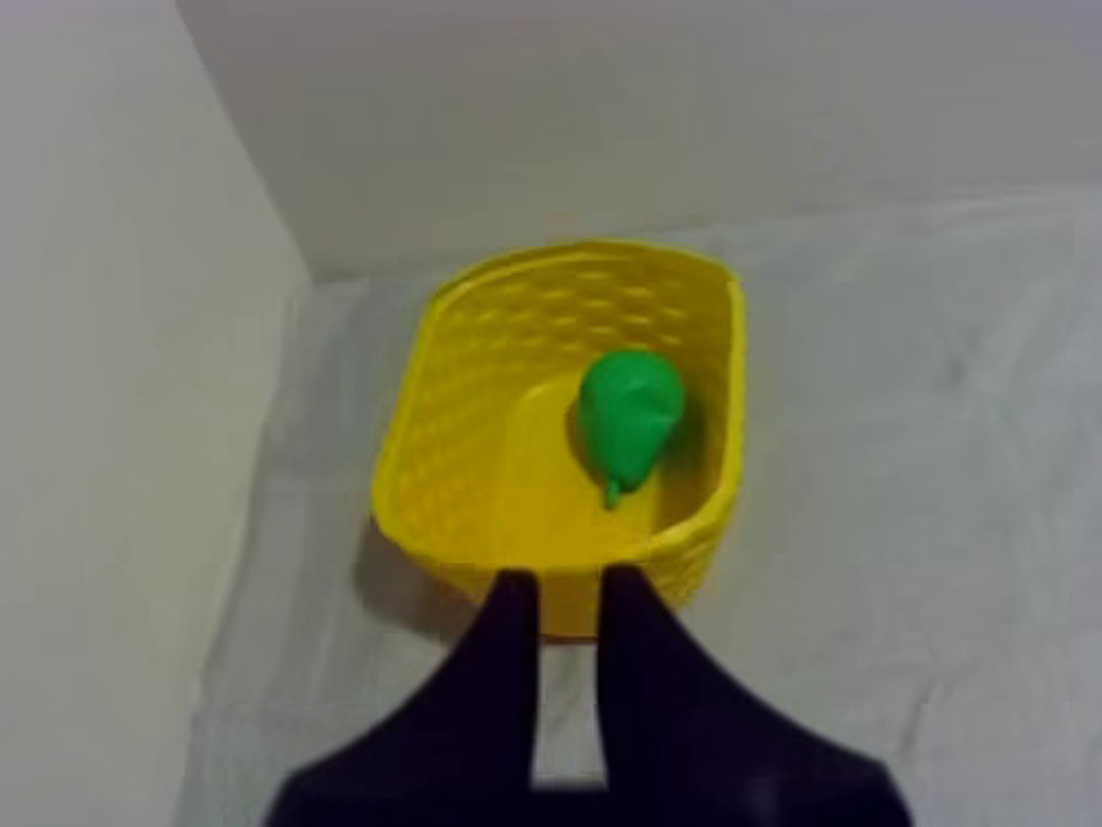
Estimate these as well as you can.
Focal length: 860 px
Is the breadth of the green pear smaller than 100 millimetres? Answer yes or no.
=> Yes
need distance the yellow basket @ column 465, row 440 to the green pear @ column 627, row 414
Tell me briefly.
=> About 107 millimetres, straight-line.
What's the span of the green pear along its longest direction? Answer in a sentence.
=> I'd guess 92 millimetres.
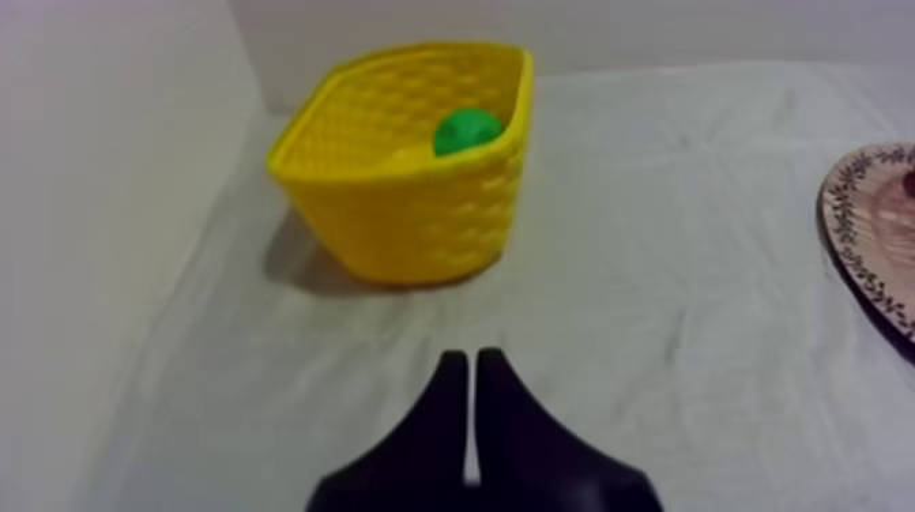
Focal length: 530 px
Is the breadth of the yellow basket smaller than 240 millimetres? Answer yes or no.
=> Yes
need distance the yellow basket @ column 394, row 204 to the pear @ column 467, row 131
Tell me briefly.
=> About 155 millimetres, straight-line.
